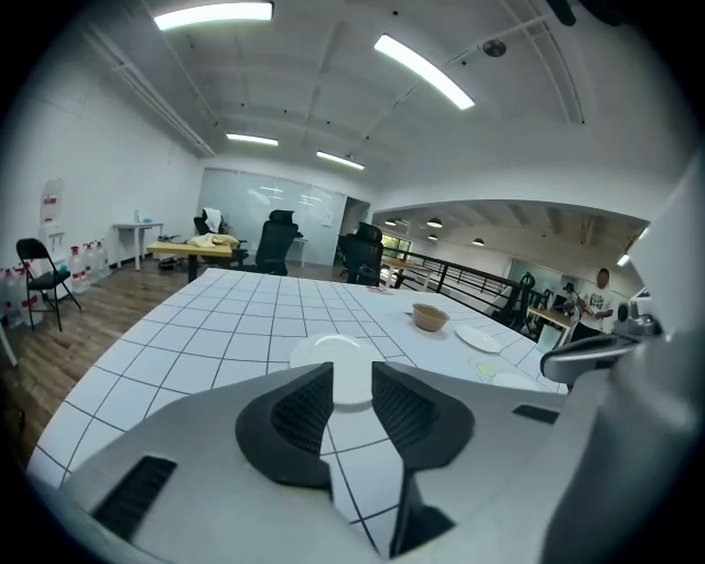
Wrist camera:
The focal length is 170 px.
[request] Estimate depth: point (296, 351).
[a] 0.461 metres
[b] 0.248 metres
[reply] b
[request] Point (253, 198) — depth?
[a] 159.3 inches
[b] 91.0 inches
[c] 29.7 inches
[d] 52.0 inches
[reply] a
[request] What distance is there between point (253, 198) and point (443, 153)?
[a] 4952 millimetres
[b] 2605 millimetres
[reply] a
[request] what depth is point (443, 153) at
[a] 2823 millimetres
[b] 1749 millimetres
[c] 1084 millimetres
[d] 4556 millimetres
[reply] a
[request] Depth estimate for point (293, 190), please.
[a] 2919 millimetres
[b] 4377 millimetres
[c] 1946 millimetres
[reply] b
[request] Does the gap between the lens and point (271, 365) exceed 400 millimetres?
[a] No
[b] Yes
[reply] a
